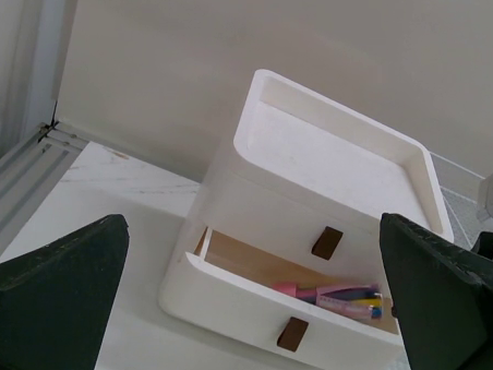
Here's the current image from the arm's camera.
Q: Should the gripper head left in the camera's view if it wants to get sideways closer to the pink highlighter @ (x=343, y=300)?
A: no
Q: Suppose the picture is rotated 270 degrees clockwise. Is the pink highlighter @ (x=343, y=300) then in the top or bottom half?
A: top
